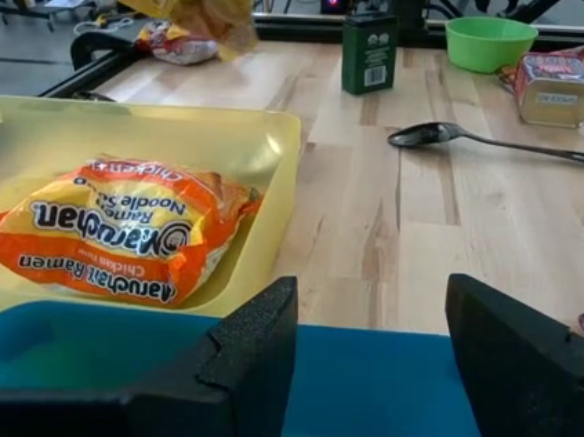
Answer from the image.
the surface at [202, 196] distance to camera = 270 millimetres.
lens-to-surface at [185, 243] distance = 250 millimetres.
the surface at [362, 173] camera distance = 381 millimetres.
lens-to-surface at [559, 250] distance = 288 millimetres.
